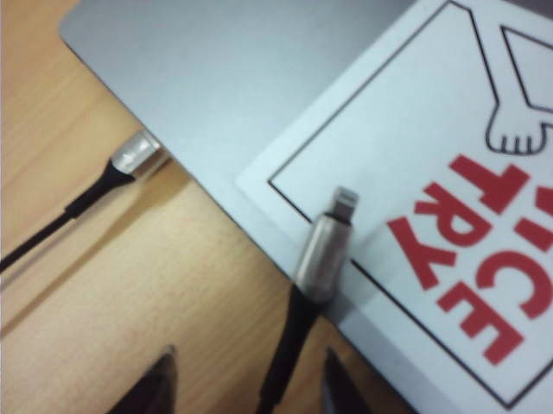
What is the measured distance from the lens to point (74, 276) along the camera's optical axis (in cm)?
14.7

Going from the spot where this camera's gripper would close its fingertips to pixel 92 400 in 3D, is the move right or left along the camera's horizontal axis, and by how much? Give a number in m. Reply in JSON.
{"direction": "left", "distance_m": 0.052}

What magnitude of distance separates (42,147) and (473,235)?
0.18 metres

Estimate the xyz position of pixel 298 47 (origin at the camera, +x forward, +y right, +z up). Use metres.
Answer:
(0.129, 0.005, 0.053)

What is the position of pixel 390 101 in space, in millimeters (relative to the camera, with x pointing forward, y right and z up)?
(111, 30, 30)

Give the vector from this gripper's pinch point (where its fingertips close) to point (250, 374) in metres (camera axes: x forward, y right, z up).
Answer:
(0.019, -0.001, -0.010)

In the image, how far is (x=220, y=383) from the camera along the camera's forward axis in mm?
115

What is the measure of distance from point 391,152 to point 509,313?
0.154 feet

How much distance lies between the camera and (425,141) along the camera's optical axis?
0.10m

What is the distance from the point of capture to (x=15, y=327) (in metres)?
0.15

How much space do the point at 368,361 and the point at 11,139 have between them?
7.67 inches

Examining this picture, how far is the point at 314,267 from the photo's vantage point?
0.290 feet

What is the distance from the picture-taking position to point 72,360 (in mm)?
133

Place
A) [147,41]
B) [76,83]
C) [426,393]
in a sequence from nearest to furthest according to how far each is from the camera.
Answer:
1. [426,393]
2. [147,41]
3. [76,83]

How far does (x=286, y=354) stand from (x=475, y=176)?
0.06 meters

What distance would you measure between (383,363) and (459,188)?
0.04 metres

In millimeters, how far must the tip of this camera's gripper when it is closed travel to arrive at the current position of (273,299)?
28

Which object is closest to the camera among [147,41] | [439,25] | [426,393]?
[426,393]

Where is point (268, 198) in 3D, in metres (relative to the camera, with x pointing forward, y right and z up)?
(0.111, -0.004, 0.003)

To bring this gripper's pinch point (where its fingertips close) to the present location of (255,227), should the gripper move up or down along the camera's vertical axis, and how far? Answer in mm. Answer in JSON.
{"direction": "up", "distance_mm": 33}

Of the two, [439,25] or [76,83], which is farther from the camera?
[76,83]

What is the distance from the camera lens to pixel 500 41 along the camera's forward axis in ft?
0.35

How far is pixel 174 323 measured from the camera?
0.13m

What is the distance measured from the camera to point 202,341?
4.81 inches

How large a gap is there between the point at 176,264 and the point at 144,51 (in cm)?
8.3

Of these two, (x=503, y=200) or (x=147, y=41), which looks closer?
(x=503, y=200)

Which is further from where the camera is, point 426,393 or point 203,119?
point 203,119
